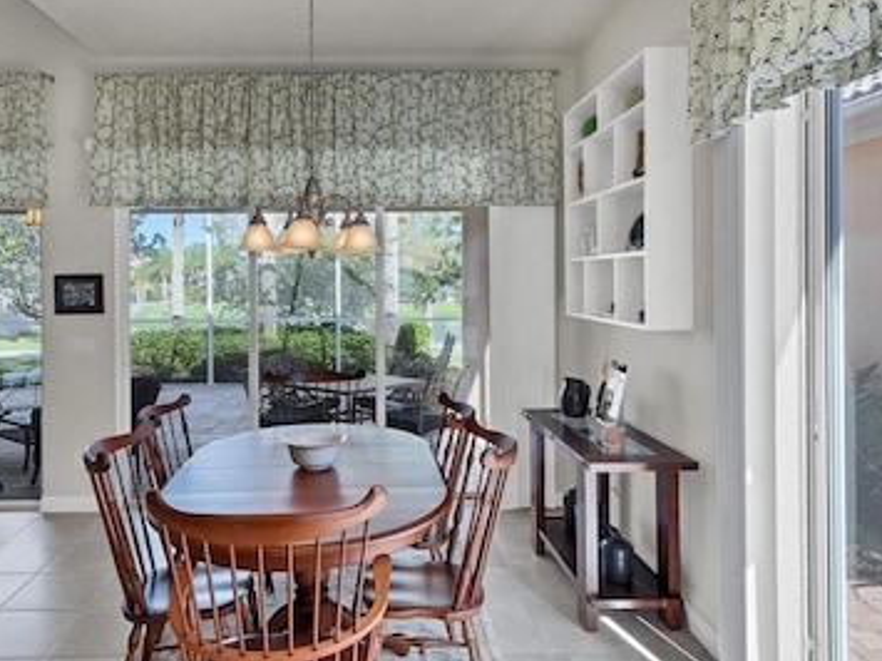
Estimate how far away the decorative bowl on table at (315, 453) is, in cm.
262.1
